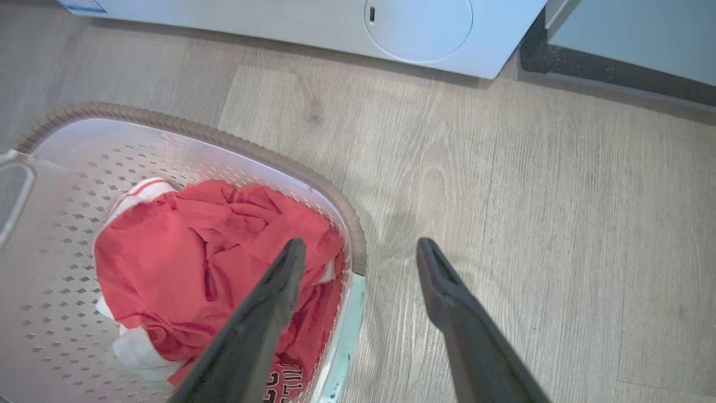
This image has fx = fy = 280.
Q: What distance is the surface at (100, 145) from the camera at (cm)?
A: 22.8
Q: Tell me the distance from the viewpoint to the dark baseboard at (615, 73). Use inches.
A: 12.1
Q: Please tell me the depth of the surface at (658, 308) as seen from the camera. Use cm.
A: 31.5
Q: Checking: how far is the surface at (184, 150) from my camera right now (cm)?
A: 23.0
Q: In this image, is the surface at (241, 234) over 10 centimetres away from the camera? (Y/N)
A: Y
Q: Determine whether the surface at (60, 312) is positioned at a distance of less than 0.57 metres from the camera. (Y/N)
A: Y
